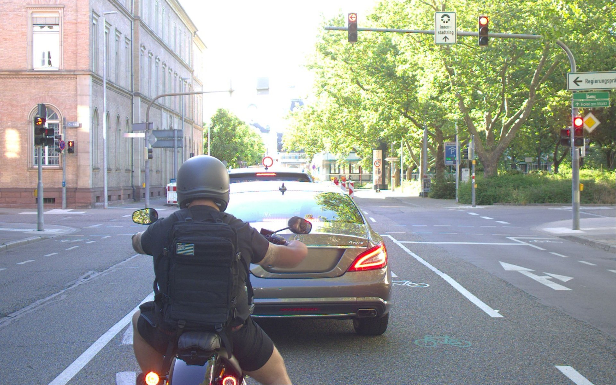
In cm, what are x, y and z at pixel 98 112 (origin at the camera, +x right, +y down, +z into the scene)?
(-912, -333, 4828)

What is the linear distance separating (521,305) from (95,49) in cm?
3791

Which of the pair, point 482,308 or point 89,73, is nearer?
point 482,308

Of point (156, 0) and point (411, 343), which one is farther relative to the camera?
point (156, 0)

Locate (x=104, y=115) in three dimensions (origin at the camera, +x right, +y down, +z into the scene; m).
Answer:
(-9.26, -3.32, 50.50)

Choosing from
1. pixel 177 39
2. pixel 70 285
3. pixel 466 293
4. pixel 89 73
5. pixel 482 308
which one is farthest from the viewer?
pixel 177 39

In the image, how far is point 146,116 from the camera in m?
60.7

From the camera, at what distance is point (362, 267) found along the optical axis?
8889 mm

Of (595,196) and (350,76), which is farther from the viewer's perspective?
(350,76)

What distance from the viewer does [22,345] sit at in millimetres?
10119

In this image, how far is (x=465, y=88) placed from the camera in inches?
2185

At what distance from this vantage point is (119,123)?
5385cm

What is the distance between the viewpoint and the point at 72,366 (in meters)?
8.85

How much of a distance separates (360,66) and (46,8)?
31.2 meters

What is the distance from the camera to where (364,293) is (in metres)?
9.20

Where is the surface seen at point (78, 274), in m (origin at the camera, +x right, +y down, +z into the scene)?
(-3.55, 1.33, 17.14)

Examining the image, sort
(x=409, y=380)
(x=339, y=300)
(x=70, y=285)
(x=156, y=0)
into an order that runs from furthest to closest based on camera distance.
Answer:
(x=156, y=0)
(x=70, y=285)
(x=339, y=300)
(x=409, y=380)

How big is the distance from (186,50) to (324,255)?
7208 centimetres

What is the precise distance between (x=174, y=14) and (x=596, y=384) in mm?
66964

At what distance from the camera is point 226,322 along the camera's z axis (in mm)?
4928

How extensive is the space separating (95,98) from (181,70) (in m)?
28.2

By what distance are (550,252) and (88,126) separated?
30174 mm

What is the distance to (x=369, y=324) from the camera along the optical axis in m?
10.1
